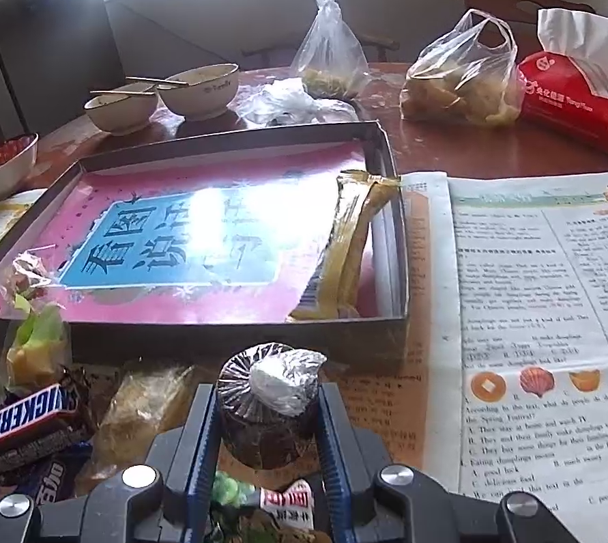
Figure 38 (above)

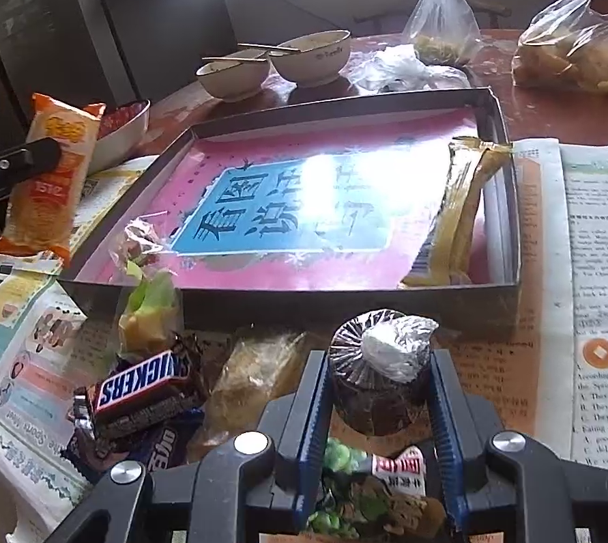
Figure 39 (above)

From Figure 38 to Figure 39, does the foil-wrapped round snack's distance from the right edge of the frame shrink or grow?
shrink
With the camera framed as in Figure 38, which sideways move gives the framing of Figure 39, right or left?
left
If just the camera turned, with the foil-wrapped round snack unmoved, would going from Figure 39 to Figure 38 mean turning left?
no
